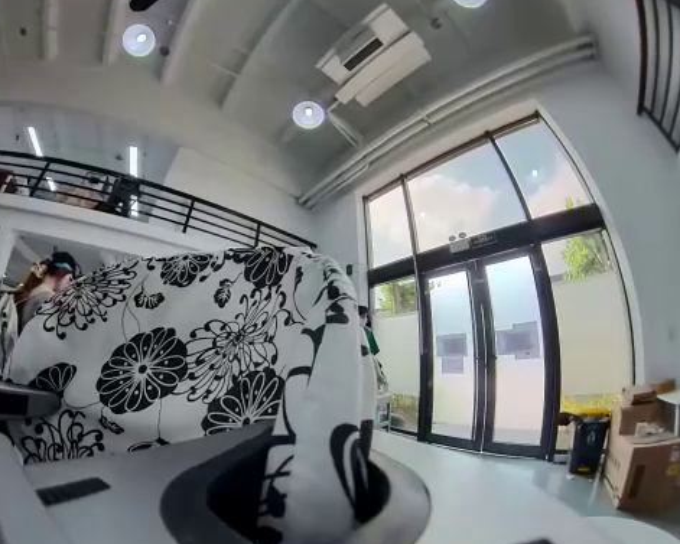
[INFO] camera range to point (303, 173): 4.883 m
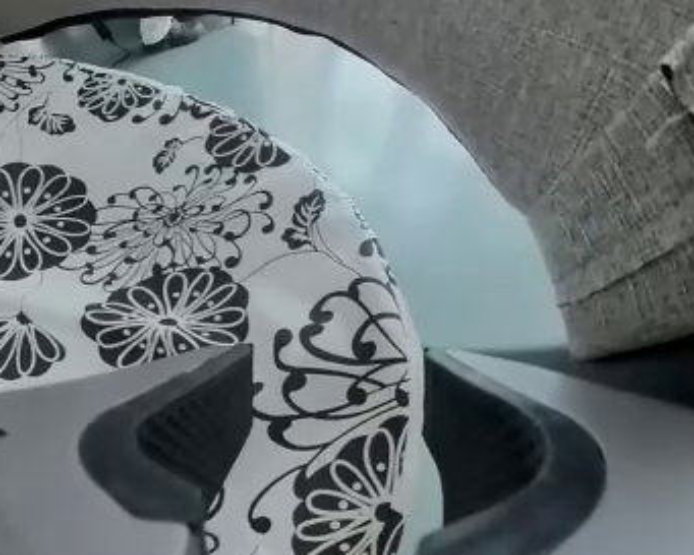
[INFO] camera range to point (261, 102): 0.826 m
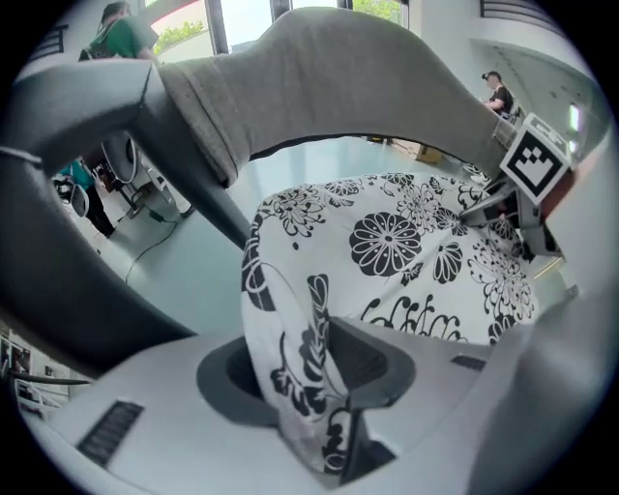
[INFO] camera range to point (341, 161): 1.292 m
